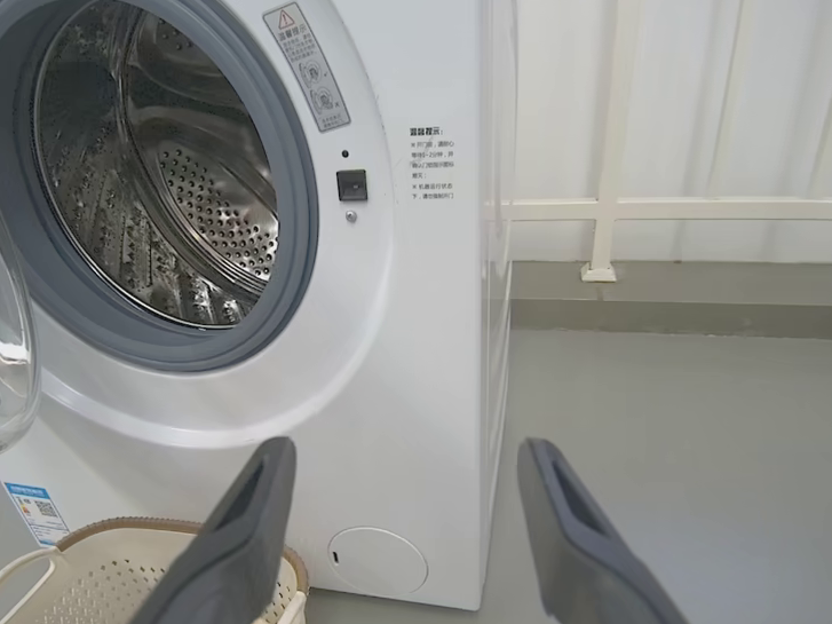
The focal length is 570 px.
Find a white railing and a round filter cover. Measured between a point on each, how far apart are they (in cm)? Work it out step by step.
White railing: at (800, 208), depth ≈ 101.7 cm
Round filter cover: at (377, 559), depth ≈ 56.8 cm
Offset across the image ≈ 91.4 cm
Depth offset = 101.7 − 56.8 = 44.9 cm
Straight-line distance = √(offset across the image² + depth offset²) = √(91.4² + 44.9²) = 101.8 cm
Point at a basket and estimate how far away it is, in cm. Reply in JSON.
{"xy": [10, 576], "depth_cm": 51.0}
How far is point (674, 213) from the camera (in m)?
1.085
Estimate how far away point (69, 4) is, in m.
0.408
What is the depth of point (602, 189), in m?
1.089
